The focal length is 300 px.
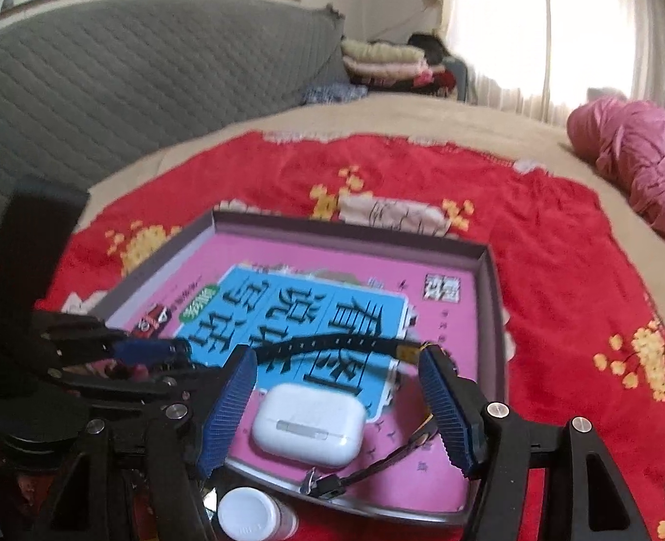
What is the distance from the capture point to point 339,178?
0.43 metres

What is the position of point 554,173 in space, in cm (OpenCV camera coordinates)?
(51.2, -22.6, 53.9)

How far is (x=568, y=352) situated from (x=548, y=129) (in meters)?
1.36

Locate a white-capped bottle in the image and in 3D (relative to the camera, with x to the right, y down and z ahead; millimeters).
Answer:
(246,517), at (-36, 102, 92)

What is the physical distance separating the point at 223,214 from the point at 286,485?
289 mm

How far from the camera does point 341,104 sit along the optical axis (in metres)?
1.19

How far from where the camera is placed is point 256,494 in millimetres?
100

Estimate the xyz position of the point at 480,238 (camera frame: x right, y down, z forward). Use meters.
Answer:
(0.174, -0.038, 0.326)

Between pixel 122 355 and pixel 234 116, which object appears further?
pixel 234 116

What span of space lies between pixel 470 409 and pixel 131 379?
0.712 feet

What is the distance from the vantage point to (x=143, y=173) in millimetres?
587

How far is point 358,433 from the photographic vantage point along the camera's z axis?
0.14m

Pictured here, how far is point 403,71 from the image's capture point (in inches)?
58.71

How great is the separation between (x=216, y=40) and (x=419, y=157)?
35.04 inches

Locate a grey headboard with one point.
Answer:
[99, 94]

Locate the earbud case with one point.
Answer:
[308, 424]

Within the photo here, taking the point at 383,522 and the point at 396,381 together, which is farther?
the point at 396,381

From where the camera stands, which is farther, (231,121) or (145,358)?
(231,121)

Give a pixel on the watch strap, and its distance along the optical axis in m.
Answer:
(326,343), 0.190 m

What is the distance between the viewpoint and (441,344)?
0.663 feet

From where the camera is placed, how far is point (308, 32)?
48.06 inches
